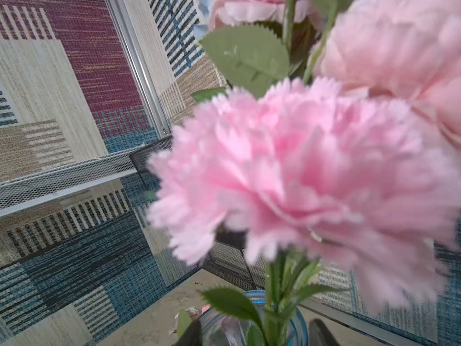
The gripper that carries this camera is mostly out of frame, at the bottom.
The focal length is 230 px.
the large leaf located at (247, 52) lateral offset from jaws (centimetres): left by 0.5
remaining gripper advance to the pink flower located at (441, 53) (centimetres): 1.3
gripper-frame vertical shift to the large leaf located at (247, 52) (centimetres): up by 9.8
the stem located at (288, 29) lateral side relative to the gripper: right
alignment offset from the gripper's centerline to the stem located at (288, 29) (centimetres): right by 1.3, then up by 10.7
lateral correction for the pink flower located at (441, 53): right
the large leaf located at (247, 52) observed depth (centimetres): 10.6
